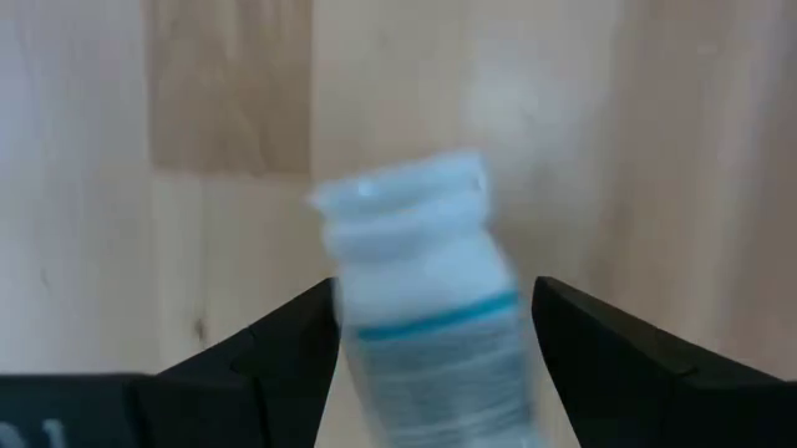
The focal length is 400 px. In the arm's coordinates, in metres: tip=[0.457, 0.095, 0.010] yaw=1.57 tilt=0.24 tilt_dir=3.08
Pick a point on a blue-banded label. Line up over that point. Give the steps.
Blue-banded label: at (443, 368)
Spot straight below the gripper: (444, 294)
Offset right in the image ~ -0.001 m
Offset up in the image ~ -0.017 m
Image right, in the arm's axes = (cos(yaw), sin(yaw)) = (cos(1.57), sin(1.57)) = (0.001, 1.000)
Image up, in the arm's axes = (-sin(yaw), cos(yaw)) = (-1.000, 0.001)
Move = offset right * image right + offset up * image up = -0.001 * (0.001, 1.000) + (-0.017) * (-1.000, 0.001) = (0.017, -0.001) m
Goal = tip + move = (0.457, 0.095) + (0.017, -0.001) = (0.474, 0.094) m
Length of the move = sqrt(0.017**2 + (-0.001)**2) = 0.017 m
Lined up before moving (within 0.02 m)? 0.017 < 0.02, so yes
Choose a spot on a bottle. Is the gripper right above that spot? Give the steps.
Bottle: at (430, 305)
Spot straight below the gripper: (444, 294)
Offset right in the image ~ -0.005 m
Offset up in the image ~ 0.000 m
Image right, in the arm's axes = (cos(yaw), sin(yaw)) = (cos(1.57), sin(1.57)) = (0.001, 1.000)
Image up, in the arm's axes = (-sin(yaw), cos(yaw)) = (-1.000, 0.001)
Move = offset right * image right + offset up * image up = -0.005 * (0.001, 1.000) + 0.000 * (-1.000, 0.001) = (0.000, -0.005) m
Goal = tip + move = (0.457, 0.095) + (0.000, -0.005) = (0.457, 0.090) m
Length of the move = sqrt(0.000**2 + (-0.005)**2) = 0.005 m
Lined up (within 0.02 m)? 0.005 < 0.02, so yes
